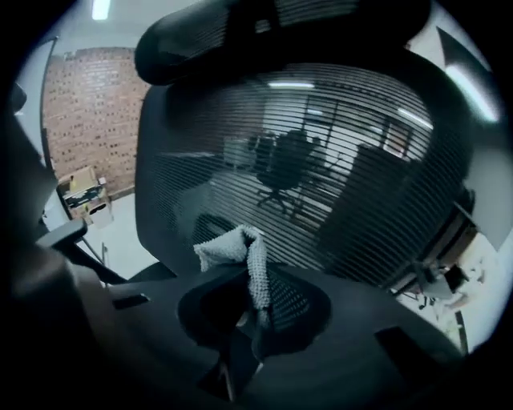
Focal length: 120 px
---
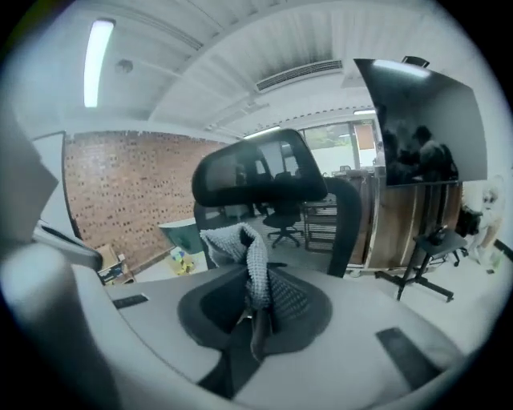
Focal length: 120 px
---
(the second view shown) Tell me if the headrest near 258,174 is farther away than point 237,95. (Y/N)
N

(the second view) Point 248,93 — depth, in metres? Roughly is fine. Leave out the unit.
1.84

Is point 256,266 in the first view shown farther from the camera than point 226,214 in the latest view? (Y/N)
N

